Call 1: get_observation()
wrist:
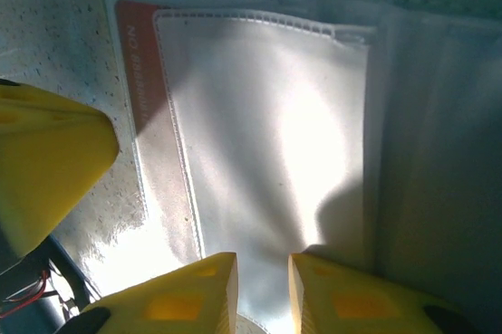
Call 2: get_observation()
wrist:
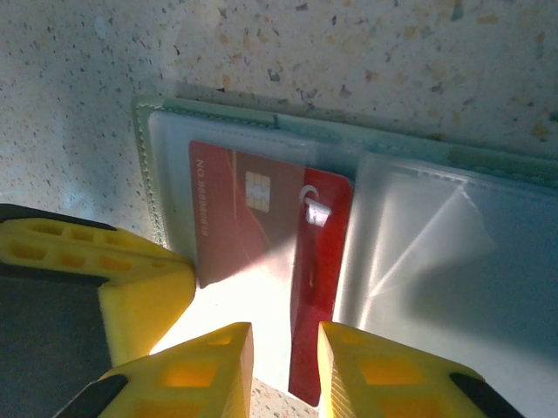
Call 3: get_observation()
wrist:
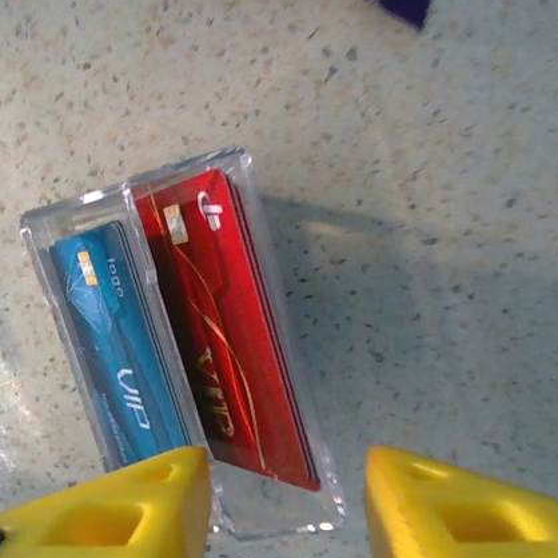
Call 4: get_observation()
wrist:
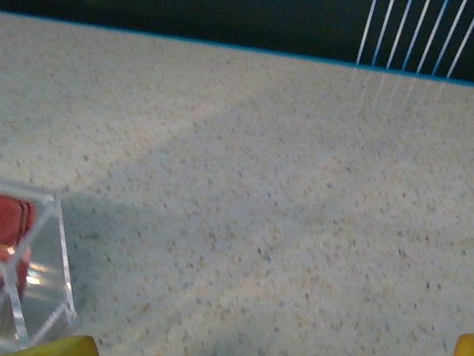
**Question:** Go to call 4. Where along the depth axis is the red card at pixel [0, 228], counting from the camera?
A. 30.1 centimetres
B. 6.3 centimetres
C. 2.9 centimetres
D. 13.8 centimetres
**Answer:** D

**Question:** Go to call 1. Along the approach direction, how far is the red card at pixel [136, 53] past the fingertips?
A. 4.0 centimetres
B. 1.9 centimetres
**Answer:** A

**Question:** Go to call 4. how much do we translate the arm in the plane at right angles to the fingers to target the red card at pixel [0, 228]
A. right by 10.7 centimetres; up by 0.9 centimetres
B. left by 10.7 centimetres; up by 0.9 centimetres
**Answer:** B

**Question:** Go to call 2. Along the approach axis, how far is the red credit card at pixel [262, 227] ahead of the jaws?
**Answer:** 2.0 centimetres

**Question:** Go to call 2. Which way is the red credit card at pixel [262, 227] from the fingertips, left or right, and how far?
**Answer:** left by 0.7 centimetres

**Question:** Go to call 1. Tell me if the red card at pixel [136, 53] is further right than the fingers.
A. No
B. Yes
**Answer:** A

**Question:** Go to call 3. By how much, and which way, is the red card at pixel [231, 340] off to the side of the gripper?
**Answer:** left by 1.5 centimetres

